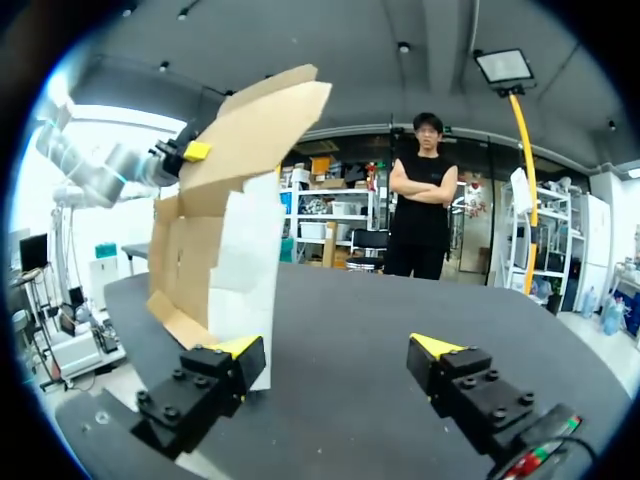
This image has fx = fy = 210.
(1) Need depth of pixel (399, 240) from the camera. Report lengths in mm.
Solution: ~1301 mm
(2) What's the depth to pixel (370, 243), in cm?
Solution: ~188.3 cm
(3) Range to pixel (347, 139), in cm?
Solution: ~335.0 cm
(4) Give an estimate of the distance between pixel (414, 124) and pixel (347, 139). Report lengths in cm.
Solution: ~254.8 cm
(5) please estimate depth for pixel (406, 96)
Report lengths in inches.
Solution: ~86.5 in
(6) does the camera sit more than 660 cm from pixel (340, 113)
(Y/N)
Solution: N
